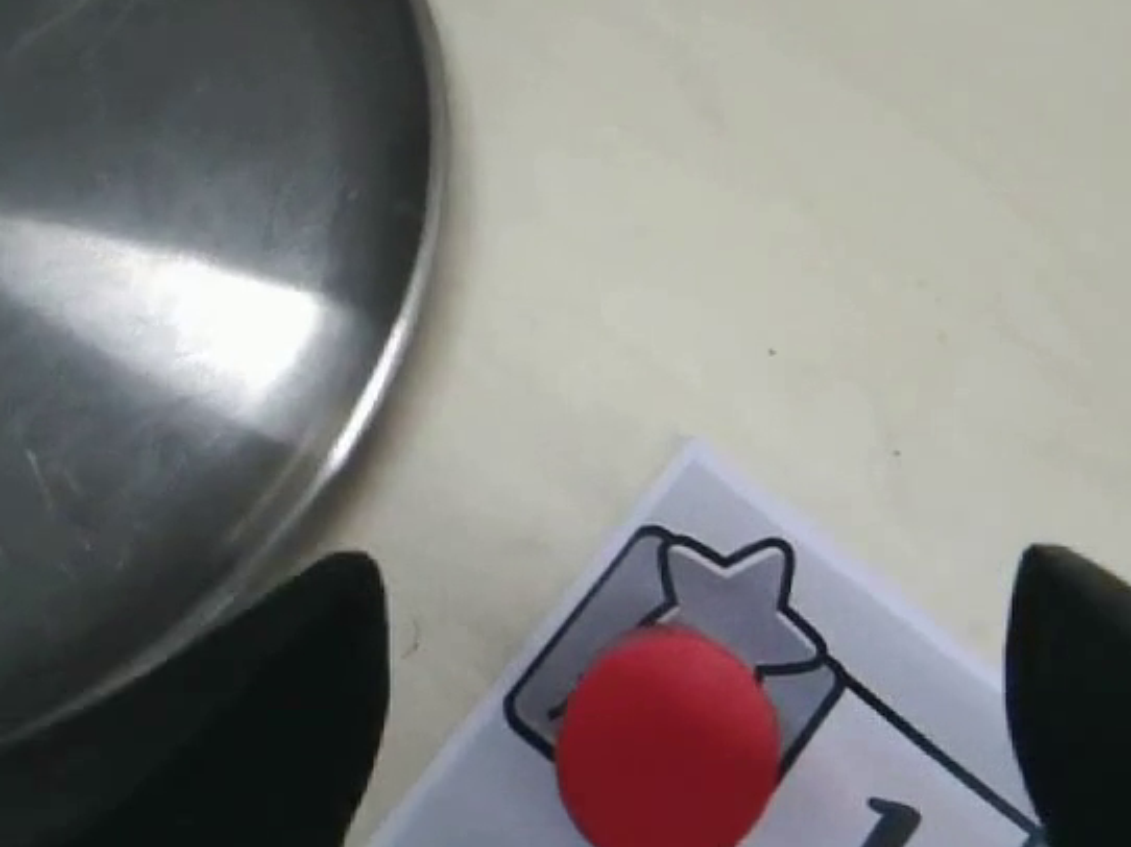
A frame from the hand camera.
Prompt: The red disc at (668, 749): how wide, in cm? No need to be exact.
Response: 3

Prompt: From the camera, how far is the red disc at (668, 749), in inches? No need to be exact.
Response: 6

